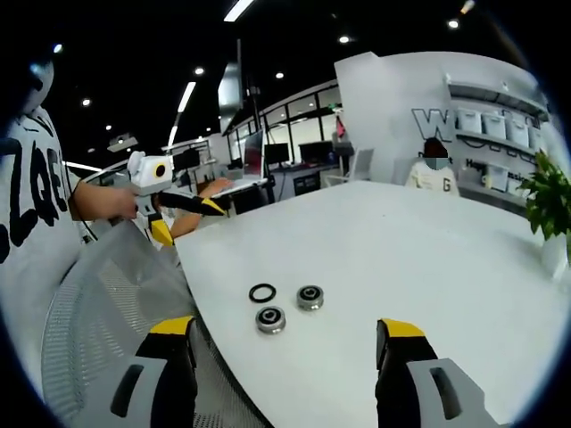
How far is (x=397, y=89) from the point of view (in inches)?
60.59

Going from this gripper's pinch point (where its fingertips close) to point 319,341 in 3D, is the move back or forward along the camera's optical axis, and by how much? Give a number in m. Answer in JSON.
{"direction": "forward", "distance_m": 0.081}

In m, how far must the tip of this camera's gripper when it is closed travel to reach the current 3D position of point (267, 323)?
0.127

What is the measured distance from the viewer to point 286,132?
12.733 ft

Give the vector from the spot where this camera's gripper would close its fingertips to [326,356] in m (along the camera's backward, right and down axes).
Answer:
(-0.059, 0.042, 0.094)

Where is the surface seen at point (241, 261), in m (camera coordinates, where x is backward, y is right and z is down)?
(-0.412, -0.104, 0.080)

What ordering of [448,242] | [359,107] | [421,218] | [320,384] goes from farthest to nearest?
1. [359,107]
2. [421,218]
3. [448,242]
4. [320,384]

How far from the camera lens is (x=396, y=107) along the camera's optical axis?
1659 millimetres

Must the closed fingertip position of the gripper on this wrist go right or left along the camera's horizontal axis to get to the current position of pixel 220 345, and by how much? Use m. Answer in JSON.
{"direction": "left", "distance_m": 0.096}

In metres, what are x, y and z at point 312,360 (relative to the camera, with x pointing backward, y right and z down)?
(-0.182, 0.030, 0.160)

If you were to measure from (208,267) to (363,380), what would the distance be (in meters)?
0.383

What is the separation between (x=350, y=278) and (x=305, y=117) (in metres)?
3.843

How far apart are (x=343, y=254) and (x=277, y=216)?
332mm

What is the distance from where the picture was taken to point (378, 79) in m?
1.651

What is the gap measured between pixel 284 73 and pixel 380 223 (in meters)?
3.375

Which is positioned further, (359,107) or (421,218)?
(359,107)

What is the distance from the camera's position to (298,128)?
364.2 cm

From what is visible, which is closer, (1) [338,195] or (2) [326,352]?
(2) [326,352]

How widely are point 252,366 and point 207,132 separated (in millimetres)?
5017

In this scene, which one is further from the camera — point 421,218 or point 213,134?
point 213,134

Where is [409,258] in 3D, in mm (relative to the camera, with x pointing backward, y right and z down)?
(-323, 249, 65)

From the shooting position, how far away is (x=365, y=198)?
728 millimetres

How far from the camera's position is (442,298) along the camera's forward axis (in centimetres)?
21.0

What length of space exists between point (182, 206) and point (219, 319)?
0.682 ft

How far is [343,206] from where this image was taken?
0.666m

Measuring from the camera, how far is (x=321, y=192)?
90.3 cm

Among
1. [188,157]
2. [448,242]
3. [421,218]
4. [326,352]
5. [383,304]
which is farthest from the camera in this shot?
[188,157]
